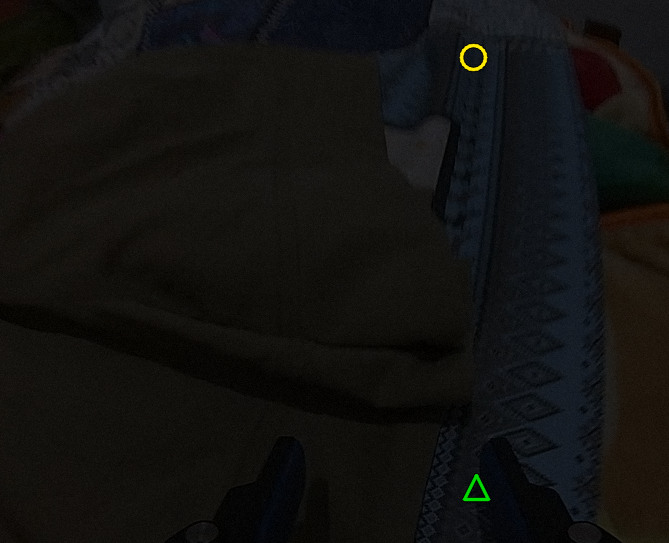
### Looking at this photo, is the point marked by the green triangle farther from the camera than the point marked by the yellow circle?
No

